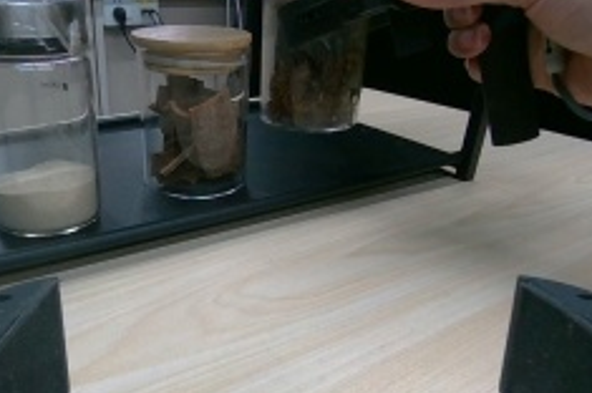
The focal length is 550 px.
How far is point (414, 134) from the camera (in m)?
0.509
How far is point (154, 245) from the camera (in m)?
0.291
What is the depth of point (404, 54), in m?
0.294
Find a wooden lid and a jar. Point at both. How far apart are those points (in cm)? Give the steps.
Wooden lid: at (162, 39), depth ≈ 28.7 cm
Jar: at (192, 56), depth ≈ 28.2 cm
Difference across the image ≈ 2.0 cm
Depth difference = 28.7 - 28.2 = 0.5 cm
Straight-line distance = √(difference across the image² + depth difference²) = √(2.0² + 0.5²) = 2.1 cm
